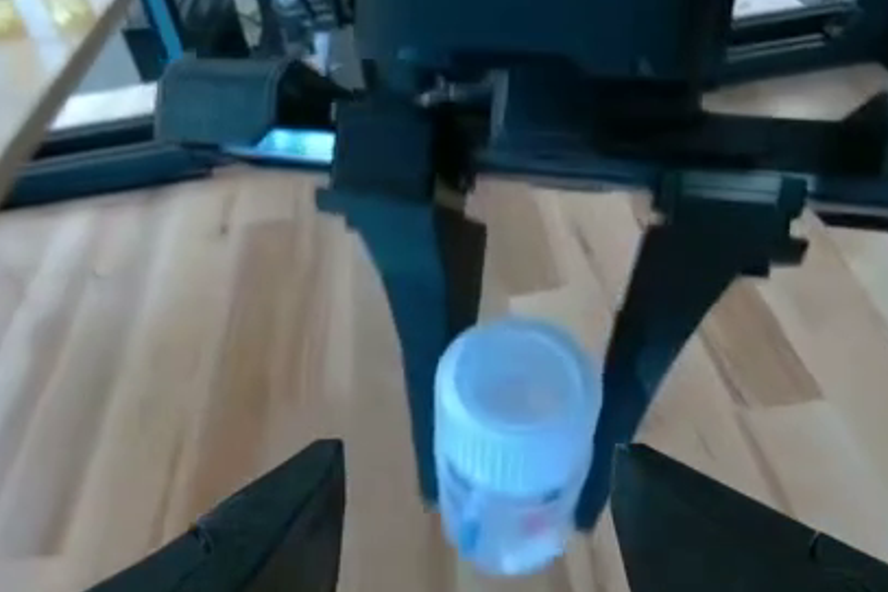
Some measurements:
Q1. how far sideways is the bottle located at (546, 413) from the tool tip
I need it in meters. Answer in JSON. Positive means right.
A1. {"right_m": 0.012}

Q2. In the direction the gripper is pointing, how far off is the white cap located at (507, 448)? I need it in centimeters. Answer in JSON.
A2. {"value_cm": 2.1}

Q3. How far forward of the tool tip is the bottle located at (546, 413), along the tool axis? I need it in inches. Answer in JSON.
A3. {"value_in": 1.0}

